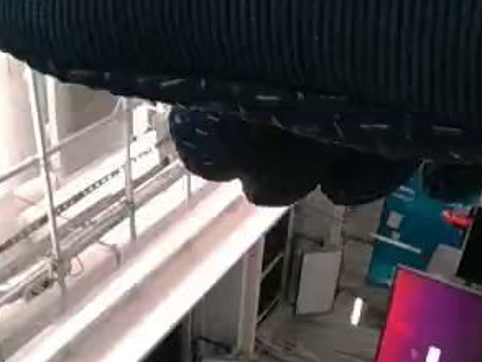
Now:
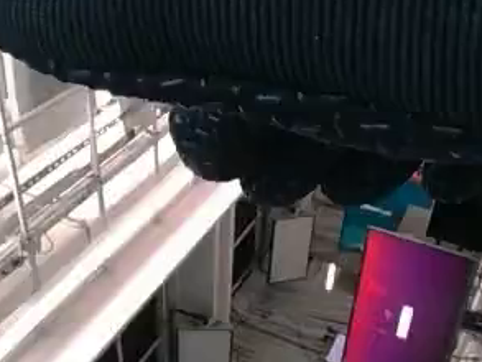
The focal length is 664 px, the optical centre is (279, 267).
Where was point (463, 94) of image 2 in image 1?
on the gripper
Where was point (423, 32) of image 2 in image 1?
on the gripper
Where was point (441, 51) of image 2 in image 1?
on the gripper
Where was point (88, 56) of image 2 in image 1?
on the gripper
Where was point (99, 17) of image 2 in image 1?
on the gripper
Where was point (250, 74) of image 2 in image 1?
on the gripper
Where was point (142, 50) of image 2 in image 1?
on the gripper
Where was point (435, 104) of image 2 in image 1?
on the gripper
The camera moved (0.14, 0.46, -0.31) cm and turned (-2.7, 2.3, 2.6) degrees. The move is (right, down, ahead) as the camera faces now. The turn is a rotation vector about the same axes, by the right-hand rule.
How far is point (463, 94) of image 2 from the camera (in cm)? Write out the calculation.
Match in image 1: it moves with the camera, so can't triangulate
Depth by eye ≈ 6.5 cm
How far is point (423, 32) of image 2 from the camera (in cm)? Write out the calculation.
Match in image 1: it moves with the camera, so can't triangulate
Depth by eye ≈ 6.3 cm
